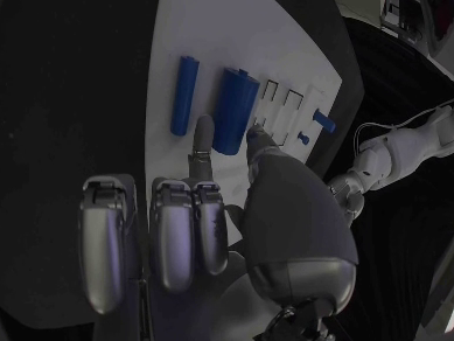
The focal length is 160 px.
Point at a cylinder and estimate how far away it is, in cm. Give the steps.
Location: (235, 109)
Endpoints: (215, 108), (249, 116)
Size in the image = √((249 − 215)² + (116 − 108)²) = 35 px
Physical size ≈ 3.0 cm
Distance = focal length × physical size ÷ size in the image = 160 × 3.0 ÷ 35 = 13.7 cm
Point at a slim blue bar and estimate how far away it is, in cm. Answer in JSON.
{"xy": [183, 95], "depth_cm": 10.8}
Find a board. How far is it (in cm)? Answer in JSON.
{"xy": [218, 12], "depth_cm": 10.3}
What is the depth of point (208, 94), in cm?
13.7
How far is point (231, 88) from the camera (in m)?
0.121
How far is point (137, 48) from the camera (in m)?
0.087
